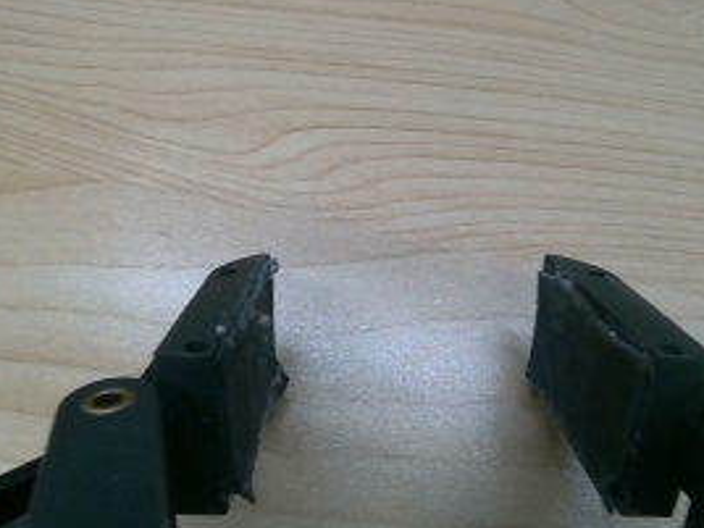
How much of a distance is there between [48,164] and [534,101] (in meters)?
0.118

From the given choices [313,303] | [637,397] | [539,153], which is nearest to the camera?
[637,397]

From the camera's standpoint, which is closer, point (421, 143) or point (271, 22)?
point (421, 143)

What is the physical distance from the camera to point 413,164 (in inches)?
5.25

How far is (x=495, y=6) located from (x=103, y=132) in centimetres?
11.1

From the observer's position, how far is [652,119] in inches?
5.53

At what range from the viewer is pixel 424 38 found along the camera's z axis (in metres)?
0.156

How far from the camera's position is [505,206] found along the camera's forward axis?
0.416 feet

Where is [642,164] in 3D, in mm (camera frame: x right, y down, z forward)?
(68, -23, 133)

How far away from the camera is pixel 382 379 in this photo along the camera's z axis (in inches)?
4.19

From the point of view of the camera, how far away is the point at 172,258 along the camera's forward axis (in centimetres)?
12.0

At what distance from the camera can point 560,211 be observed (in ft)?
0.413

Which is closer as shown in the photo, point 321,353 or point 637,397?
point 637,397

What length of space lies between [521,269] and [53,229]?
0.100m

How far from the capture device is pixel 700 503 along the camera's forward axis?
2.54 inches

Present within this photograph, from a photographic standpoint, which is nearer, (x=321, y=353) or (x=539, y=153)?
(x=321, y=353)

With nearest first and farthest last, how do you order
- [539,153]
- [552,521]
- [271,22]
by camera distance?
[552,521] → [539,153] → [271,22]

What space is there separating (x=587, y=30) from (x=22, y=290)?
155 millimetres

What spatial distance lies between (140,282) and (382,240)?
5.1 centimetres

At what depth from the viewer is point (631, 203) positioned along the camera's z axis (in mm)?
127

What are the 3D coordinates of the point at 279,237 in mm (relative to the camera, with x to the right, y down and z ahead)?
(-15, -6, 123)

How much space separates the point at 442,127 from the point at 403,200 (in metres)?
0.025

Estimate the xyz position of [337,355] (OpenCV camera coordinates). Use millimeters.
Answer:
(-3, 18, 109)
